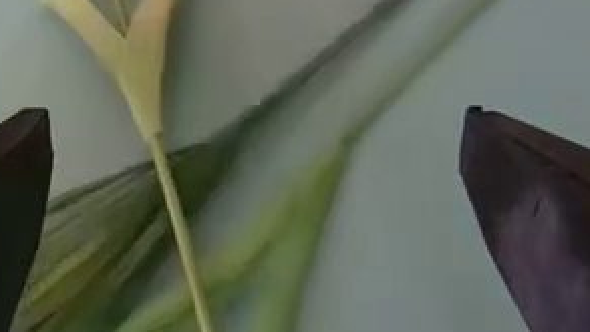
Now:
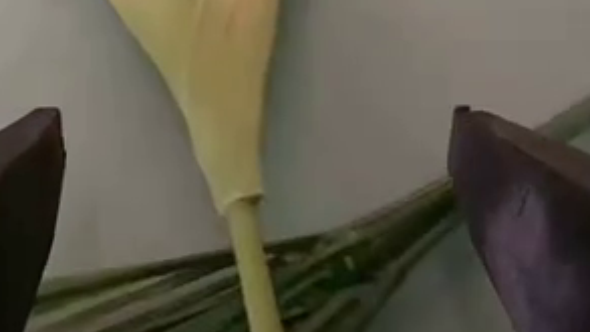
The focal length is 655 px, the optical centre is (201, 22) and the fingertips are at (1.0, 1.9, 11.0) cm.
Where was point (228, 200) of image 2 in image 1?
[149, 135]
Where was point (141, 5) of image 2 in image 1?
[100, 41]
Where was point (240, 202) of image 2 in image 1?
[160, 137]
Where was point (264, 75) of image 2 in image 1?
[162, 76]
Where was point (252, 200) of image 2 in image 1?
[167, 135]
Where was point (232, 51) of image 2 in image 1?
[145, 65]
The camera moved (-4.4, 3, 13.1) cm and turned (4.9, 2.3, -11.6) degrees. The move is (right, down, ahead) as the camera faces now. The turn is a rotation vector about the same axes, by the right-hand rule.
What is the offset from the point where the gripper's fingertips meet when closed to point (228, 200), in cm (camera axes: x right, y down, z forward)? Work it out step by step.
Match in image 1: (149, 135)
Lens distortion: small
Without the rotation = (149, 135) rotated by (-4.9, -2.3, 11.6) degrees = (93, 178)
Parallax in x = 93 - 228 = -135 px
Pixels from centre = 93 - 201 = -108 px
Depth = (focal length * move right - pixels from centre * move ahead) / parallax = (655 * (-4.4) - (-108) * 13.1) / (-135) = (-2882 - (-1414.8)) / (-135) = -1467.2 / (-135) = 10.9 cm
Right of the camera = (x - centre x) * depth / focal length = (228 - 201) * 10.9 / 655 = 0.4 cm
Down from the camera = (y - centre y) * depth / focal length = (200 - 22) * 10.9 / 655 = 3.0 cm
From the fingertips = (right, down, depth) - fingertips = (0.4, 3.0, 10.9) - (1.0, 1.9, 11.0) = (-0.6, 1.1, -0.1) cm
Between the fingers? yes
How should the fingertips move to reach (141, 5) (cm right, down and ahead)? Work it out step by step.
Match in image 1: (100, 41)
Lens distortion: small
Without the rotation = (100, 41) rotated by (-4.9, -2.3, 11.6) degrees = (65, 74)
Parallax in x = 65 - 141 = -76 px
Pixels from centre = 65 - 201 = -136 px
Depth = (focal length * move right - pixels from centre * move ahead) / parallax = (655 * (-4.4) - (-136) * 13.1) / (-76) = (-2882 - (-1781.6)) / (-76) = -1100.4 / (-76) = 14.5 cm
Right of the camera = (x - centre x) * depth / focal length = (141 - 201) * 14.5 / 655 = -1.3 cm
Down from the camera = (y - centre y) * depth / focal length = (5 - 22) * 14.5 / 655 = -0.4 cm
From the fingertips = (right, down, depth) - fingertips = (-1.3, -0.4, 14.5) - (1.0, 1.9, 11.0) = (-2.3, -2.3, 3.5) cm
Between the fingers? no
